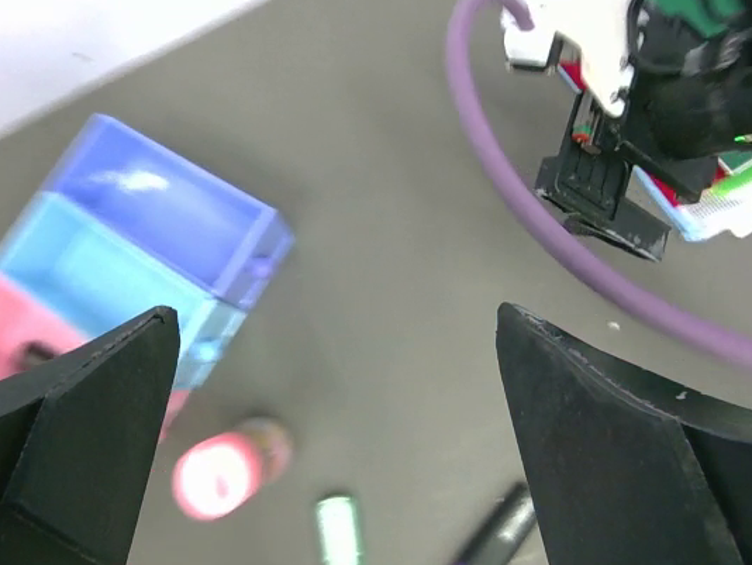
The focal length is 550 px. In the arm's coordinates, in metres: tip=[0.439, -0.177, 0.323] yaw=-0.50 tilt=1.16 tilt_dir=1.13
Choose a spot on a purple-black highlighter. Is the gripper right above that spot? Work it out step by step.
Purple-black highlighter: pixel (500, 536)
Spot straight below the gripper: (391, 375)
Gap right in the image ≈ 0.074 m
Gap up in the image ≈ -0.112 m
Image right, in the arm's axes = (cos(yaw), sin(yaw)) = (cos(-0.50), sin(-0.50)) = (0.878, -0.479)
Image up, in the arm's axes = (-sin(yaw), cos(yaw)) = (0.479, 0.878)
Move = gap right × image right + gap up × image up = 0.074 × (0.878, -0.479) + (-0.112) × (0.479, 0.878) = (0.011, -0.134) m
Target = tip + move = (0.439, -0.177) + (0.011, -0.134) = (0.450, -0.311) m
Length of the move = √(0.011² + (-0.134)²) = 0.134 m
Lined up (within 0.02 m)? 0.134 ≥ 0.02, so no
